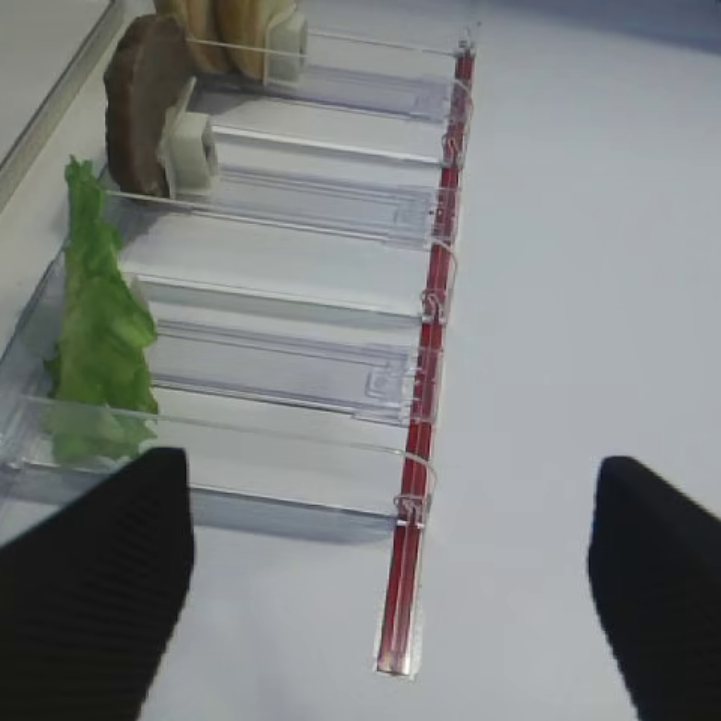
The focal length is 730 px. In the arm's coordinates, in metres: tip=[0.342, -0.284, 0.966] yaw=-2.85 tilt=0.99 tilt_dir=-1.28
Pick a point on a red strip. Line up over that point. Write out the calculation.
Red strip: pixel (406, 552)
Spot straight below the gripper: (397, 686)
Gap right in the image ≈ 0.004 m
Gap up in the image ≈ 0.048 m
Image right, in the arm's axes = (cos(yaw), sin(yaw)) = (cos(-2.85), sin(-2.85)) = (-0.958, -0.287)
Image up, in the arm's axes = (-sin(yaw), cos(yaw)) = (0.287, -0.958)
Move = gap right × image right + gap up × image up = 0.004 × (-0.958, -0.287) + 0.048 × (0.287, -0.958) = (0.010, -0.047) m
Target = tip + move = (0.342, -0.284) + (0.010, -0.047) = (0.352, -0.331) m
Distance to move = √(0.010² + (-0.047)²) = 0.048 m
Lined up already (within 0.02 m)? 0.048 ≥ 0.02, so no
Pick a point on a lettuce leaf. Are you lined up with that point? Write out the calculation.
Lettuce leaf: pixel (99, 367)
Spot straight below the gripper: (397, 686)
Gap right in the image ≈ -0.108 m
Gap up in the image ≈ 0.096 m
Image right, in the arm's axes = (cos(yaw), sin(yaw)) = (cos(-2.85), sin(-2.85)) = (-0.958, -0.287)
Image up, in the arm's axes = (-sin(yaw), cos(yaw)) = (0.287, -0.958)
Move = gap right × image right + gap up × image up = -0.108 × (-0.958, -0.287) + 0.096 × (0.287, -0.958) = (0.131, -0.061) m
Target = tip + move = (0.342, -0.284) + (0.131, -0.061) = (0.473, -0.345) m
Distance to move = √(0.131² + (-0.061)²) = 0.145 m
Lined up (within 0.02 m)? 0.145 ≥ 0.02, so no
